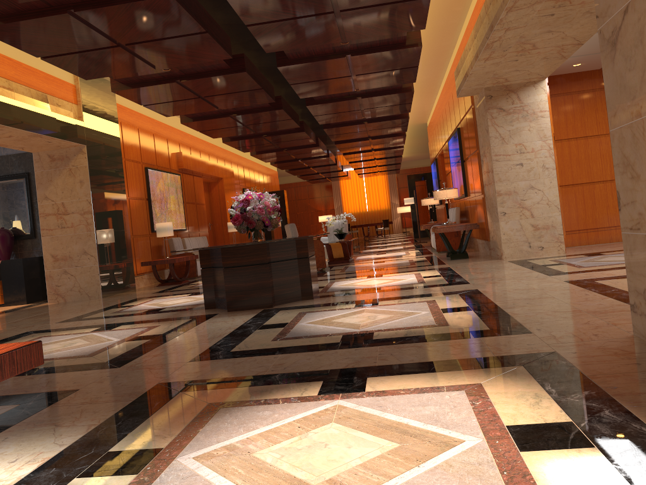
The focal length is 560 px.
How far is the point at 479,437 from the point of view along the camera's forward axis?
2021 mm

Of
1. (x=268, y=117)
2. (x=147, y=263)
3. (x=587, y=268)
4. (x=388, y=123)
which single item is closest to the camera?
(x=587, y=268)

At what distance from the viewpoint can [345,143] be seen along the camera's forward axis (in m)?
17.0

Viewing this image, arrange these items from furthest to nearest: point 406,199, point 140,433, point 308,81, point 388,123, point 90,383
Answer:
point 406,199
point 388,123
point 308,81
point 90,383
point 140,433

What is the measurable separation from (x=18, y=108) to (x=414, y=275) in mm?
6266

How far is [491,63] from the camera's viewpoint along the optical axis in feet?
24.4

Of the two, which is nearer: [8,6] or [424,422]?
[424,422]

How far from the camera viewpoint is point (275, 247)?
6352 millimetres

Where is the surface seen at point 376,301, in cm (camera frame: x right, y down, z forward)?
(56, 84, 576)

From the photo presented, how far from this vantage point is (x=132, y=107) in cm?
1224

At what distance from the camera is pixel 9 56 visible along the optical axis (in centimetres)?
829

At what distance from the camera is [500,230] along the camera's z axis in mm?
8807

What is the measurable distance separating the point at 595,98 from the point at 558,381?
8.51m

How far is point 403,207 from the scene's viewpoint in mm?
32254

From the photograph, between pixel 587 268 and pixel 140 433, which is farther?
pixel 587 268

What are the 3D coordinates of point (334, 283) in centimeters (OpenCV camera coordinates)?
(16, 91, 811)

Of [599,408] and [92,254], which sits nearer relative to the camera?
[599,408]

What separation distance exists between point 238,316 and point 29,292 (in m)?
6.61

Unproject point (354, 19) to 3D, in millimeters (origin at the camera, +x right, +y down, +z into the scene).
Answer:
(386, -2430, 6770)

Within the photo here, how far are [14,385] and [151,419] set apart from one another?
1.63 metres

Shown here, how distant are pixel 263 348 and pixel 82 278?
7.10 m

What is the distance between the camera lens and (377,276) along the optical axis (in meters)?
8.32

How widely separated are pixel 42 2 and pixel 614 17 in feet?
17.2
